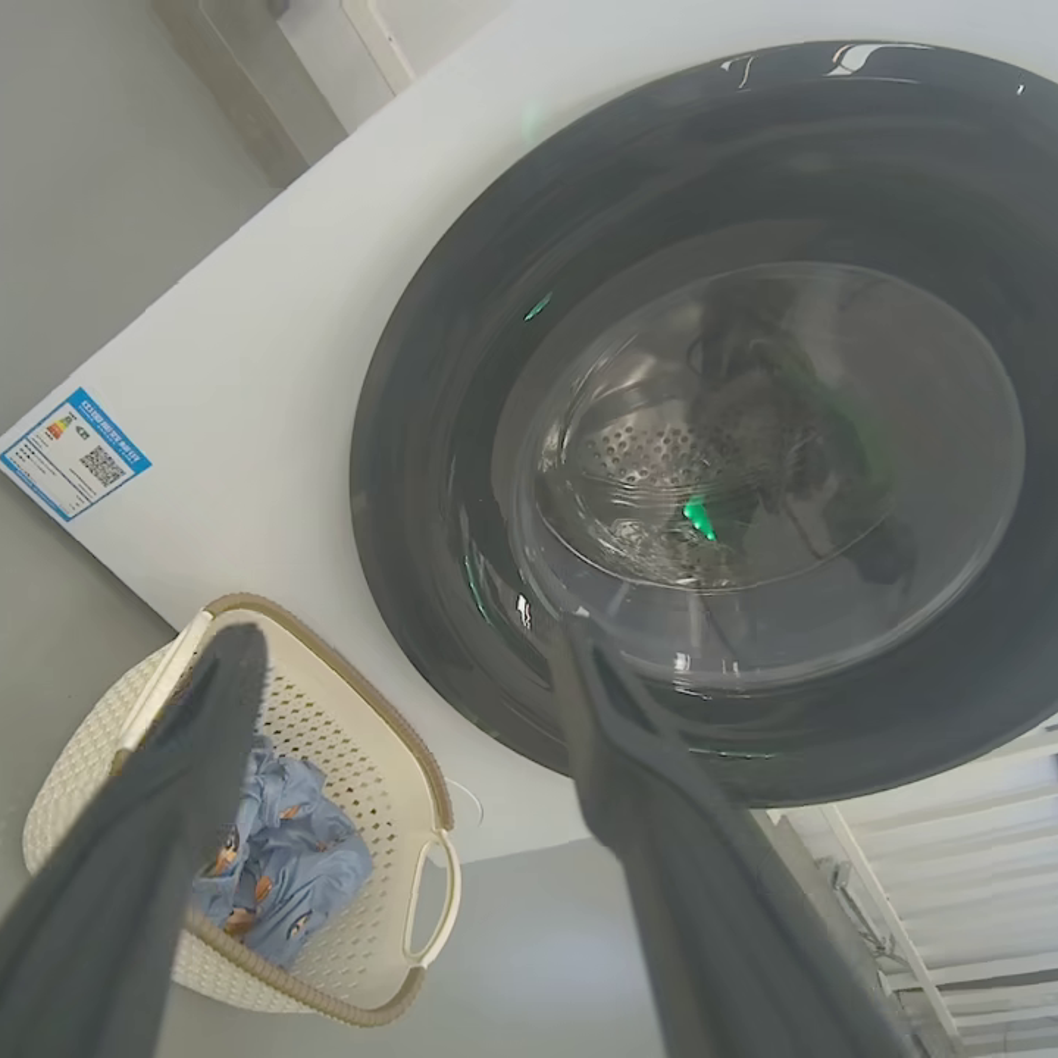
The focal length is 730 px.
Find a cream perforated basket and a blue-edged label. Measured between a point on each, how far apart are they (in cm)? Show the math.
Cream perforated basket: pixel (332, 725), depth ≈ 61.7 cm
Blue-edged label: pixel (71, 457), depth ≈ 50.5 cm
Gap across the image ≈ 27.7 cm
Depth gap = 61.7 − 50.5 = 11.2 cm
Distance = √(gap across the image² + depth gap²) = √(27.7² + 11.2²) = 29.9 cm
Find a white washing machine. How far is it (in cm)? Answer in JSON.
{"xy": [757, 321], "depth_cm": 41.0}
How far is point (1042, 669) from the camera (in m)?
0.436
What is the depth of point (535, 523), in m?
0.515
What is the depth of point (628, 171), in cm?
32.3
